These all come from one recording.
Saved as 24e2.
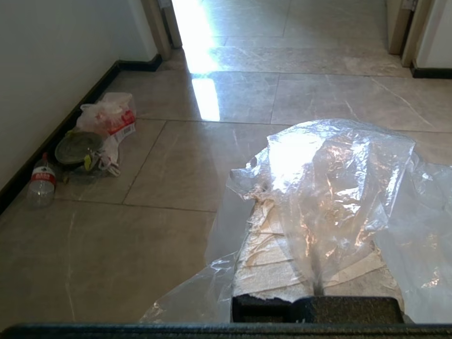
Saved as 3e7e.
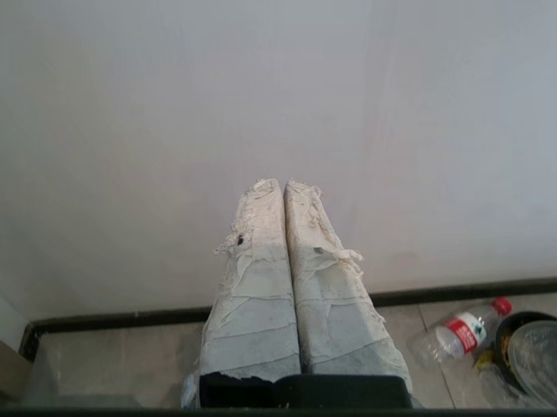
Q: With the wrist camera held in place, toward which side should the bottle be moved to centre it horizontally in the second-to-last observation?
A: Right
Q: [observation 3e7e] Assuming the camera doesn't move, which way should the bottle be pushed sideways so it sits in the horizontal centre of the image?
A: Left
